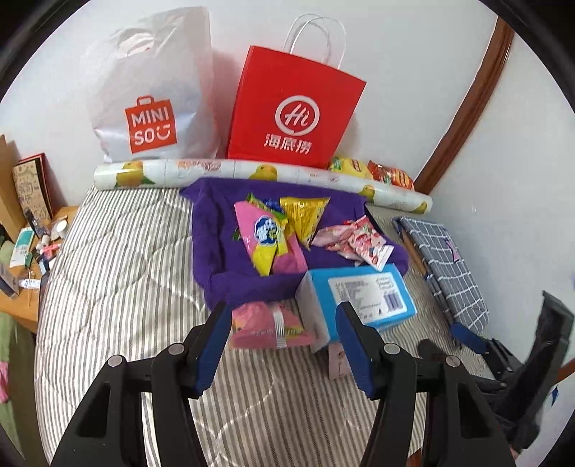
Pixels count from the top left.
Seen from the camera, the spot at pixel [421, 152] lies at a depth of twenty-four inches.
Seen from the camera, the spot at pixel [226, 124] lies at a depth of seventeen inches.
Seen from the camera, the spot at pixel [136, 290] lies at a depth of nine inches.
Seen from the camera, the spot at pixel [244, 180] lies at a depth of fifteen inches.
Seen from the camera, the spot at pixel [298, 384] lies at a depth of nine inches.
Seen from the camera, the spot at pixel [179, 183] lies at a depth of fourteen inches.
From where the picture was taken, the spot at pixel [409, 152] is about twenty-four inches away.
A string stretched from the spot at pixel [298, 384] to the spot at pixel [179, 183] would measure fourteen inches.
